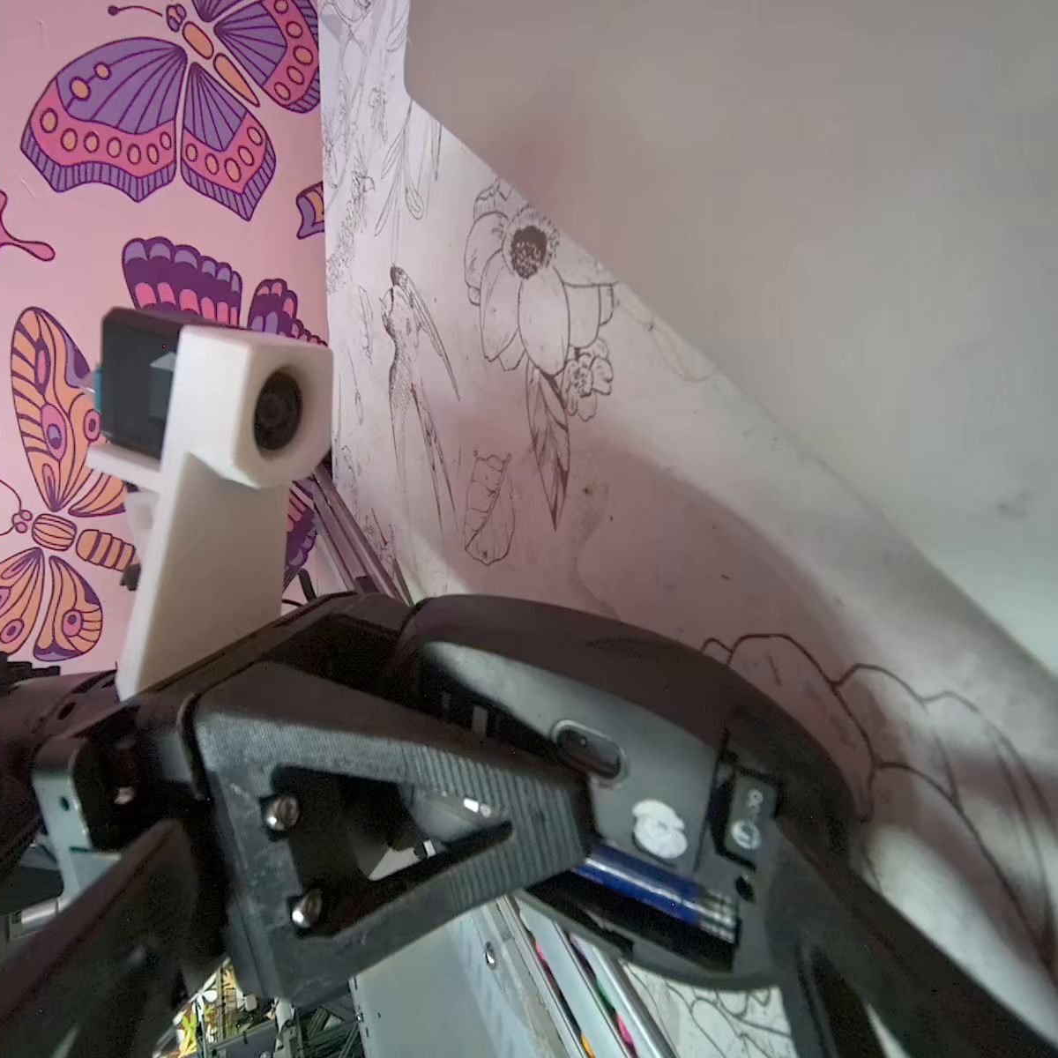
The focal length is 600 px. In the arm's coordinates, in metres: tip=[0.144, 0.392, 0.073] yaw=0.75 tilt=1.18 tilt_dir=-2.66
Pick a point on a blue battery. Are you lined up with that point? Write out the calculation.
Blue battery: pixel (613, 868)
Where the gripper would land if lowered straight down: (632, 806)
Gap right in the image ≈ -0.005 m
Gap up in the image ≈ -0.016 m
Image right, in the arm's axes = (cos(yaw), sin(yaw)) = (cos(0.75), sin(0.75)) = (0.732, 0.682)
Image up, in the arm's axes = (-sin(yaw), cos(yaw)) = (-0.682, 0.732)
Move = gap right × image right + gap up × image up = -0.005 × (0.732, 0.682) + (-0.016) × (-0.682, 0.732) = (0.007, -0.015) m
Goal = tip + move = (0.144, 0.392) + (0.007, -0.015) = (0.151, 0.377) m
Distance to move = √(0.007² + (-0.015)²) = 0.017 m
Lined up (within 0.02 m)? 0.017 < 0.02, so yes
